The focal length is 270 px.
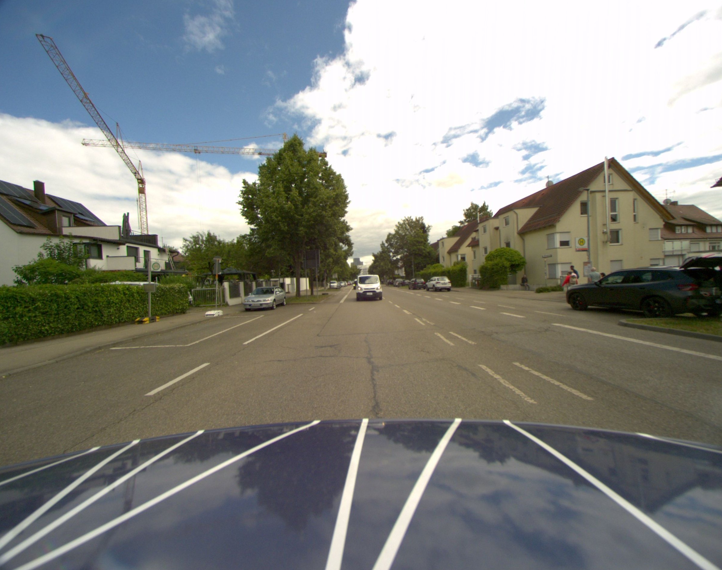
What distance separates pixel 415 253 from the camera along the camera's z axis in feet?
194

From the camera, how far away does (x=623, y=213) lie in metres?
23.8

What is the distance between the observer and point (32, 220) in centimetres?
2263

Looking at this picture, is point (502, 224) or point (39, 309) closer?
point (39, 309)

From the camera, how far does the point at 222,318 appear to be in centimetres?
1364

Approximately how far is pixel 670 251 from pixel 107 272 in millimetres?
47791

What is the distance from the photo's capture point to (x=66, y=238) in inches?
809

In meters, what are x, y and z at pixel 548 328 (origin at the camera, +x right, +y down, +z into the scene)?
(5.84, 1.36, 8.43)

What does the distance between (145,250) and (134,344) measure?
24105 mm

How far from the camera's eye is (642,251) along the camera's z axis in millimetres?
24514

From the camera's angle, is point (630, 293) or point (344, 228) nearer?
point (630, 293)

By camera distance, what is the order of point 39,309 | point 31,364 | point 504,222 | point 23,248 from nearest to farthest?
point 31,364 < point 39,309 < point 23,248 < point 504,222

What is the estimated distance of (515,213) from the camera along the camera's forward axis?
28.7 meters

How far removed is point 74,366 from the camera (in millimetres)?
6249

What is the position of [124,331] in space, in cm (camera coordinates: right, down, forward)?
(-871, 169, 1032)

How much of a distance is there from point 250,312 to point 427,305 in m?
10.7

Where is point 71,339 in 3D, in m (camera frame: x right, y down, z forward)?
(-8.99, 1.67, 8.73)

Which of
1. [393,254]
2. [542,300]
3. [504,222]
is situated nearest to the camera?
[542,300]

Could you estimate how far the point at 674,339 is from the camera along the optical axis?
21.2 feet

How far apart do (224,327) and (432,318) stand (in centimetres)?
839

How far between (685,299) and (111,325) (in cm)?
1842

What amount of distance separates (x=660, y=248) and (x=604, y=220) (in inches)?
252

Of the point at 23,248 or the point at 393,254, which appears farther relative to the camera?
the point at 393,254
